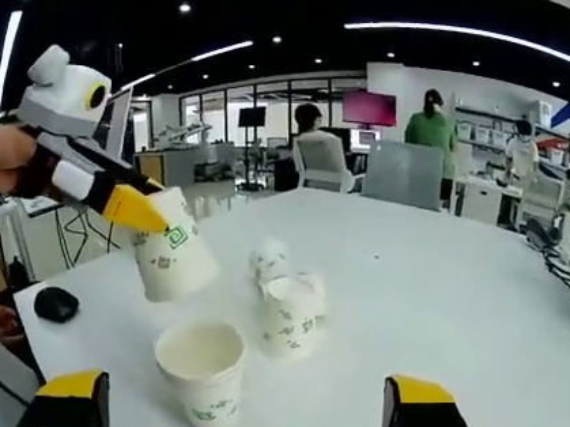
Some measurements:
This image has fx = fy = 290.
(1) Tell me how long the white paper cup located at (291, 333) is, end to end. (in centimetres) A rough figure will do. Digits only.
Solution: 10
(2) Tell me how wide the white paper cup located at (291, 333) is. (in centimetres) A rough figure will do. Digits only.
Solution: 6
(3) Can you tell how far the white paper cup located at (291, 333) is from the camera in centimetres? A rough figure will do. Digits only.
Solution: 31
